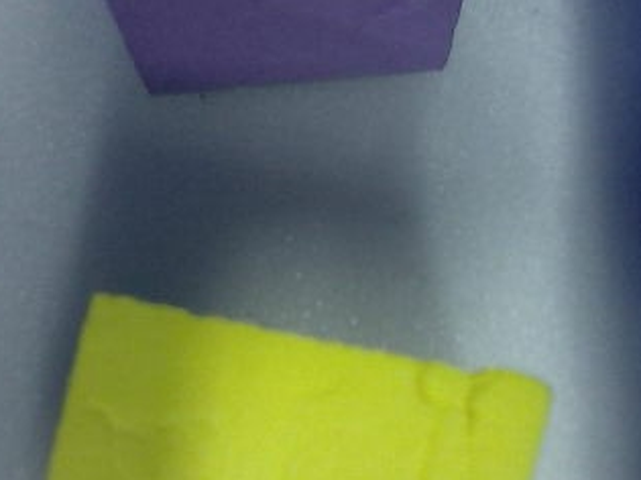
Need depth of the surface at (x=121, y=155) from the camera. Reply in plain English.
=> Around 18.9 cm.
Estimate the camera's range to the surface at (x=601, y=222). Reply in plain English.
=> Estimated at 18.5 cm.
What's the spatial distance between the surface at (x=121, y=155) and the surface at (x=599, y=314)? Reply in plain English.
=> I'd say 9.9 cm.
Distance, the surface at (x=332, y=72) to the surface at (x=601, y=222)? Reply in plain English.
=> It comes to 6.2 cm.
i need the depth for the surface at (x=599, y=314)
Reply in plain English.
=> Roughly 18.0 cm.
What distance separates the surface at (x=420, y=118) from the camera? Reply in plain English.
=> The surface at (x=420, y=118) sits about 19.0 cm away.
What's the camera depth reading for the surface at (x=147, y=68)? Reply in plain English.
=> Its depth is about 18.5 cm.
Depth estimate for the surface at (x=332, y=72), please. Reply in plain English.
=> Approximately 19.2 cm.
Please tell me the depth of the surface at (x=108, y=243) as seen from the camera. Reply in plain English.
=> 18.5 cm from the camera.
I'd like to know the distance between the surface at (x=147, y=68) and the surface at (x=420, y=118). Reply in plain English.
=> ~5.5 cm
